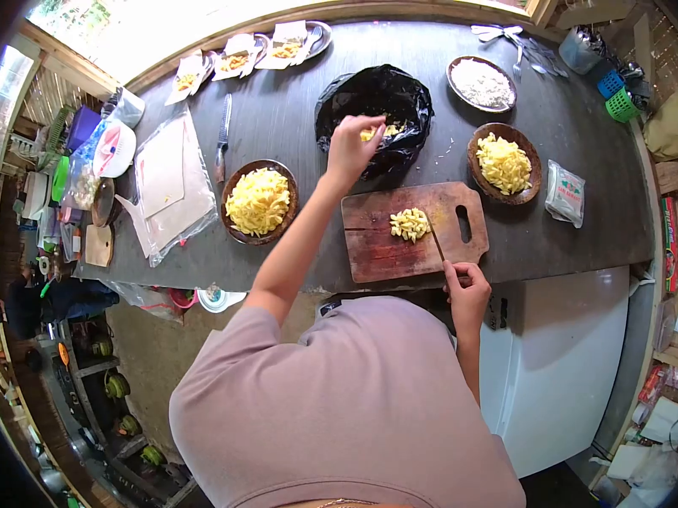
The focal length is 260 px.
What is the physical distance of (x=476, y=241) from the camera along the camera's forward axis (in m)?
0.48

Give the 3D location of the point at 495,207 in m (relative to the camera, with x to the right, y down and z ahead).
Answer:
(0.344, -0.102, 0.492)

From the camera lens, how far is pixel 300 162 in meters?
0.56

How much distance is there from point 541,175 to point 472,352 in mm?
436

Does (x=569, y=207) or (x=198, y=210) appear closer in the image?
(x=569, y=207)

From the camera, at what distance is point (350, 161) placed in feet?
1.33

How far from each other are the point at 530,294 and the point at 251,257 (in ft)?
2.33

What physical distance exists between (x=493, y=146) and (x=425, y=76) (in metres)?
0.25

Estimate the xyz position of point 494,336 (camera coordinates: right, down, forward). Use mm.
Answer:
(509, 281, 720)

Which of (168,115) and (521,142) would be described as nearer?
(521,142)

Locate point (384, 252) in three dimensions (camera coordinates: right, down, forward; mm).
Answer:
(91, -4, 518)

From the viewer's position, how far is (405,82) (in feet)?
1.54

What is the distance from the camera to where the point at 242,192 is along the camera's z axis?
0.53 meters

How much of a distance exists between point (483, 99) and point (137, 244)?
3.502ft

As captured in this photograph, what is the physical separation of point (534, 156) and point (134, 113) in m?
1.33

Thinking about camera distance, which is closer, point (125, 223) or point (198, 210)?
point (198, 210)

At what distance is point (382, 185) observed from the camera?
1.687ft

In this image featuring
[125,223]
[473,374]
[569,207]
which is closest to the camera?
[473,374]

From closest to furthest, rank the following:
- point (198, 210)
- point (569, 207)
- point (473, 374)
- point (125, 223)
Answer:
point (473, 374) → point (569, 207) → point (198, 210) → point (125, 223)

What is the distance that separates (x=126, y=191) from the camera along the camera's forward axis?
2.241 ft

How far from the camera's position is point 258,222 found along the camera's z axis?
543 millimetres

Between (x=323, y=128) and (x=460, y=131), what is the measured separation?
0.32 meters

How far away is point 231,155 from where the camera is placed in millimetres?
598
